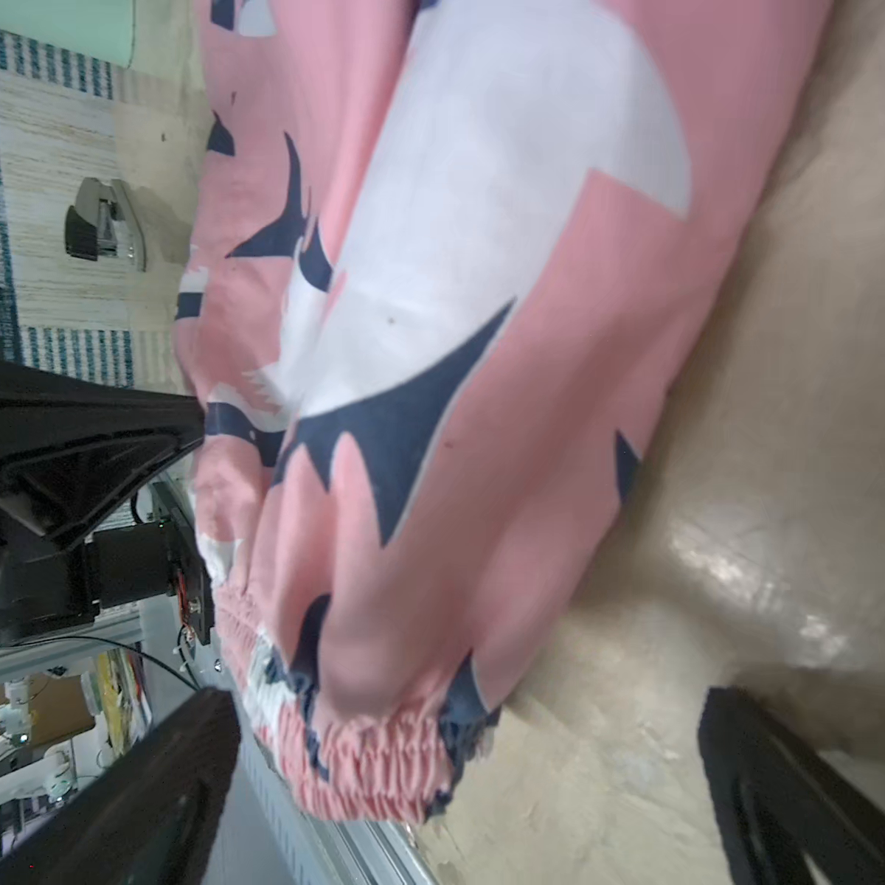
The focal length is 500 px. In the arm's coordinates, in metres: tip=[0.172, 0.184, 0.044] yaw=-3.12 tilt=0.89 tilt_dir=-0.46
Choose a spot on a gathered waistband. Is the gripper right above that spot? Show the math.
Gathered waistband: at (382, 758)
Spot straight below the gripper: (482, 717)
Gap right in the image ≈ -0.015 m
Gap up in the image ≈ -0.010 m
Image right, in the arm's axes = (cos(yaw), sin(yaw)) = (cos(-3.12), sin(-3.12)) = (-1.000, -0.022)
Image up, in the arm's axes = (-sin(yaw), cos(yaw)) = (0.022, -1.000)
Move = gap right * image right + gap up * image up = -0.015 * (-1.000, -0.022) + (-0.010) * (0.022, -1.000) = (0.015, 0.010) m
Target = tip + move = (0.172, 0.184) + (0.015, 0.010) = (0.187, 0.194) m
Length of the move = sqrt(0.015^2 + 0.010^2) = 0.018 m
Lined up (within 0.02 m)? 0.018 < 0.02, so yes
